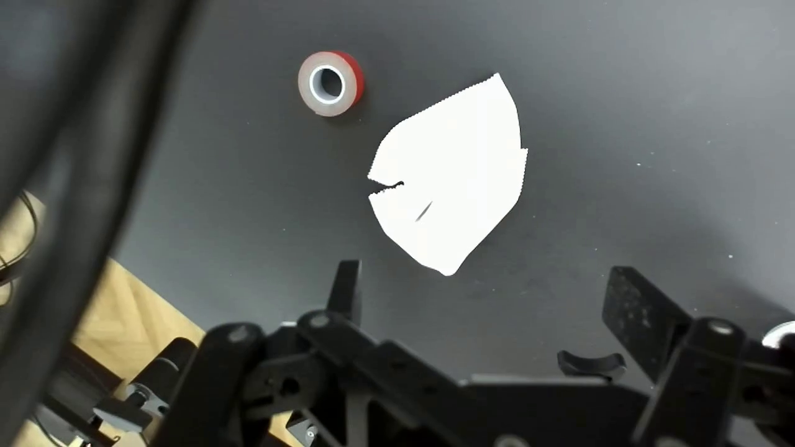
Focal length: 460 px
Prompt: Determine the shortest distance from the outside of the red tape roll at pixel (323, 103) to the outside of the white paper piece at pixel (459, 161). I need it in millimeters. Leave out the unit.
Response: 40

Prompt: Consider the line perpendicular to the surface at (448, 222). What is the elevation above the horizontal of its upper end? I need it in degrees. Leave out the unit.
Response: 90

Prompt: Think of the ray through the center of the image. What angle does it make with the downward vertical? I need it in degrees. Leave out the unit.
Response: 27

